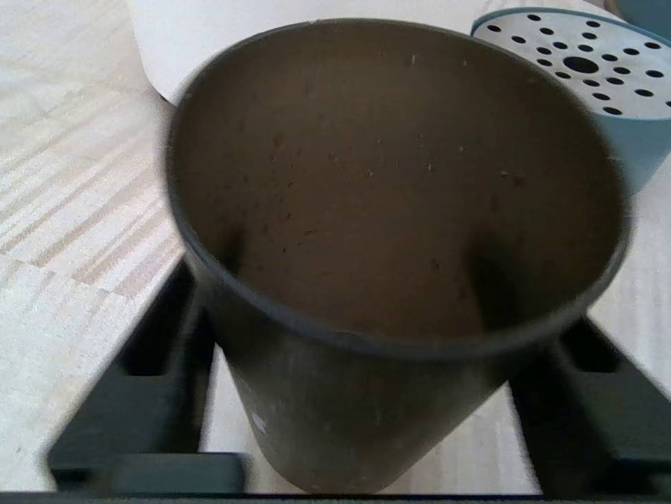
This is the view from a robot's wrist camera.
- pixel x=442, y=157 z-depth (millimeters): 132
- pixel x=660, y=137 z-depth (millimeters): 229
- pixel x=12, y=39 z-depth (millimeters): 367
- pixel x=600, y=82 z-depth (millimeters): 238
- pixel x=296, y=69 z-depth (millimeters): 118
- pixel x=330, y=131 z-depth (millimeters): 131
